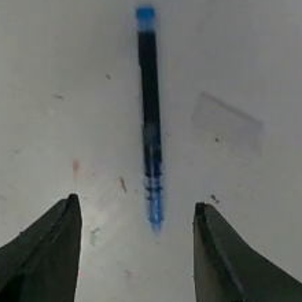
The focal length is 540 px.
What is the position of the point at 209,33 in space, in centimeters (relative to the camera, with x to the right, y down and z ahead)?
(3.1, -6.1, 28.1)

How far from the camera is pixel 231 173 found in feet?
0.984

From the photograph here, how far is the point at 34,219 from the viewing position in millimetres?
283

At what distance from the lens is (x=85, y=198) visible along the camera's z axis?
28.6 centimetres

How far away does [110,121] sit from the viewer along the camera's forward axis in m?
0.280

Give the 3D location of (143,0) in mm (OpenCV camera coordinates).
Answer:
(-4, -76, 270)

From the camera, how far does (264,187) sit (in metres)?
0.306

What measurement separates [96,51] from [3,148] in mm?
68

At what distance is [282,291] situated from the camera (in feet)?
0.283

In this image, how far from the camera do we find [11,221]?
0.280 meters

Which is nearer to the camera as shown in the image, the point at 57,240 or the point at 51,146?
the point at 57,240

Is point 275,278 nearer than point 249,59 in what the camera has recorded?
Yes

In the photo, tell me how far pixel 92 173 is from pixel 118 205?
0.90 inches

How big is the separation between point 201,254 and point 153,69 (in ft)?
0.554

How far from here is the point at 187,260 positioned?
306mm

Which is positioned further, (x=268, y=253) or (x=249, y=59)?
(x=268, y=253)

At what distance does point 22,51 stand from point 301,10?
149 millimetres
